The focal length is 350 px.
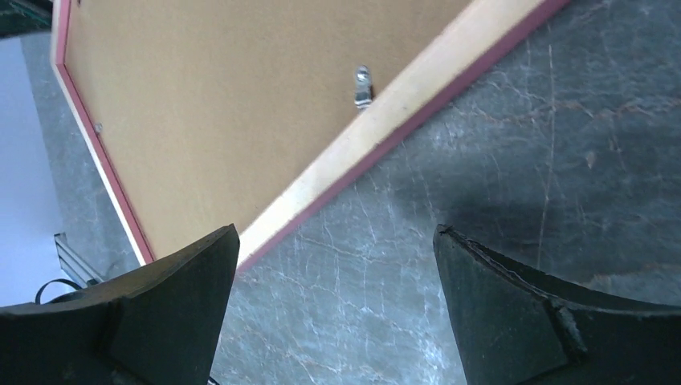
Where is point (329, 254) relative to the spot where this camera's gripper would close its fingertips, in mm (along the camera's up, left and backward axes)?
(-18, 4, -52)

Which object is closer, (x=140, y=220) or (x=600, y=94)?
(x=600, y=94)

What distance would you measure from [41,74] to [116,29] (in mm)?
309

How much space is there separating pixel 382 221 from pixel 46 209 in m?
0.78

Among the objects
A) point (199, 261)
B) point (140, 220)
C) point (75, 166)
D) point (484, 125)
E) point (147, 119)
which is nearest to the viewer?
point (199, 261)

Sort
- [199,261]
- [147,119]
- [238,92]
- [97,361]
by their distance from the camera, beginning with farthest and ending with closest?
[147,119] → [238,92] → [199,261] → [97,361]

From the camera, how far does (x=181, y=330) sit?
0.10 meters

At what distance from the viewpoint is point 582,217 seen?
0.389 ft

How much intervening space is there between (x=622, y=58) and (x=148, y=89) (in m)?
0.32

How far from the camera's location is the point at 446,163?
14.5 centimetres

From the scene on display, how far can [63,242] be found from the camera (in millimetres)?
654

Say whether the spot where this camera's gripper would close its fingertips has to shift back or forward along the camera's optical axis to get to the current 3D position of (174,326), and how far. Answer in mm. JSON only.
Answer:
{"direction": "back", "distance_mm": 58}

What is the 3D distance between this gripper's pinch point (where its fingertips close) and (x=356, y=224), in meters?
0.04

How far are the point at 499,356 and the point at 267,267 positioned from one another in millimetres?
179

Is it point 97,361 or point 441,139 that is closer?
point 97,361

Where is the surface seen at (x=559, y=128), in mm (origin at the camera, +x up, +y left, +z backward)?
(22, -75, -117)

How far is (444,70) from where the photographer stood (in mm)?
130

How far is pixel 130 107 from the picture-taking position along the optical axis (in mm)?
326

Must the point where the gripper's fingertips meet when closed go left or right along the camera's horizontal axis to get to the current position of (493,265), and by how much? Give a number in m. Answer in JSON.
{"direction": "right", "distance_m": 0.045}

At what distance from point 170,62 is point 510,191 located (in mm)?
256

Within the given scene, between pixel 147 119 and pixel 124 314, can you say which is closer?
pixel 124 314

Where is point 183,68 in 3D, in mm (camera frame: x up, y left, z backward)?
(93, 115, -256)

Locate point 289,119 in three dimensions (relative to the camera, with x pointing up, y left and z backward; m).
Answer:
(0.043, 0.028, -0.198)

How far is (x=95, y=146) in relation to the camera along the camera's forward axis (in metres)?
0.39

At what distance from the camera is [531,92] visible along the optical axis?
0.12 meters

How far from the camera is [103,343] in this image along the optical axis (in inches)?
2.53

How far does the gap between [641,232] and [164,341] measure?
0.14 meters
